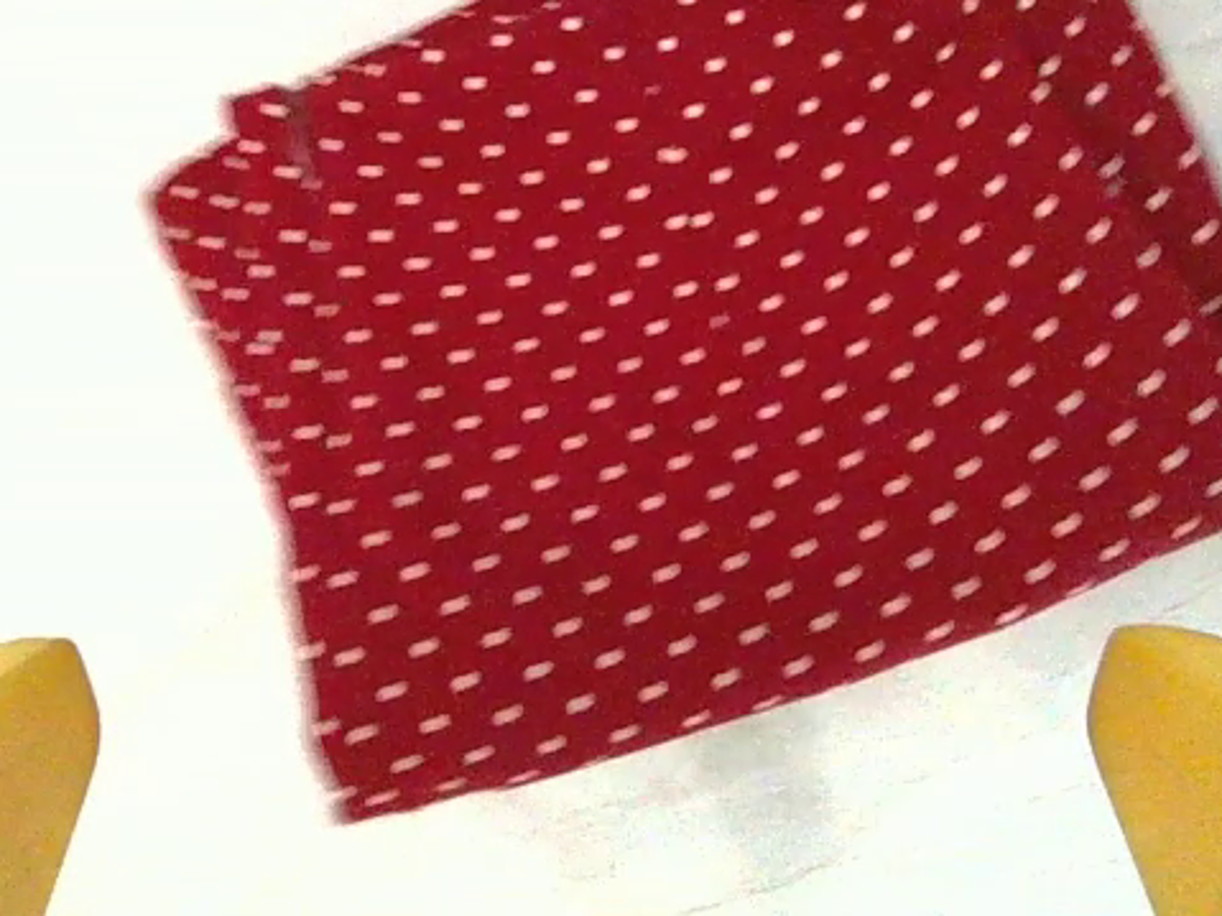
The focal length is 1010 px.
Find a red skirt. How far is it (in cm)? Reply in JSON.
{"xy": [715, 358], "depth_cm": 25.1}
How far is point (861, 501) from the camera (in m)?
0.237
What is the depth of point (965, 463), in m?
0.232
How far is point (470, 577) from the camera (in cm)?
24.1
